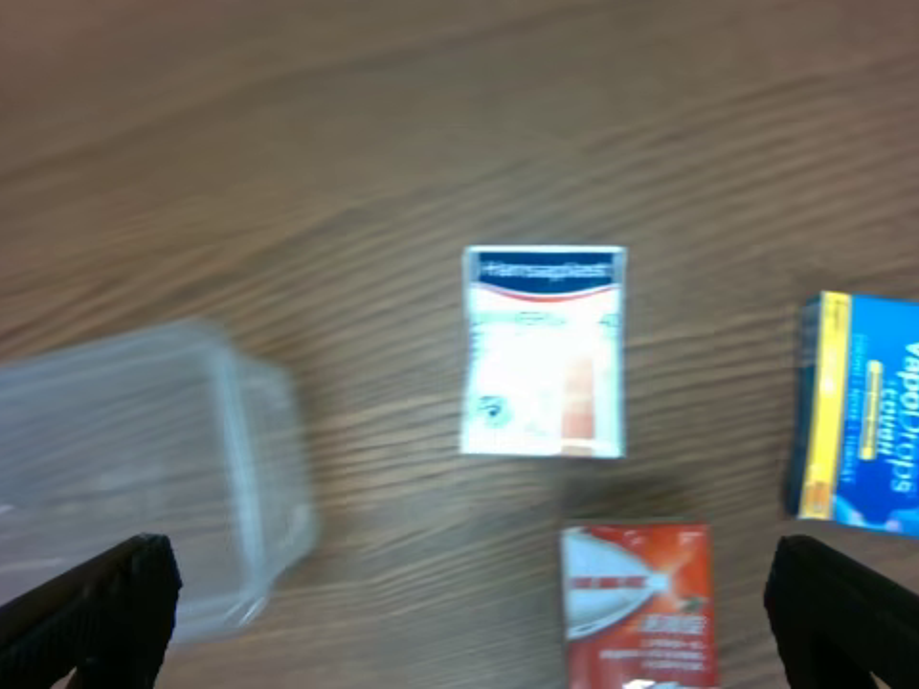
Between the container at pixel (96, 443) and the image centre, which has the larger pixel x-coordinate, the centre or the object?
The centre

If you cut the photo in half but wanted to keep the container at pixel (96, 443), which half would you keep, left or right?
Left

